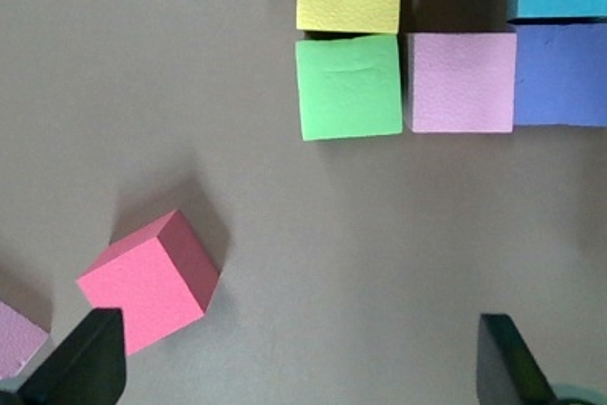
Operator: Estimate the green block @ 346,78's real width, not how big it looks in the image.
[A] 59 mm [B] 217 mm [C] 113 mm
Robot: A
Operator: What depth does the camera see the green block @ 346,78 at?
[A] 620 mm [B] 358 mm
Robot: B
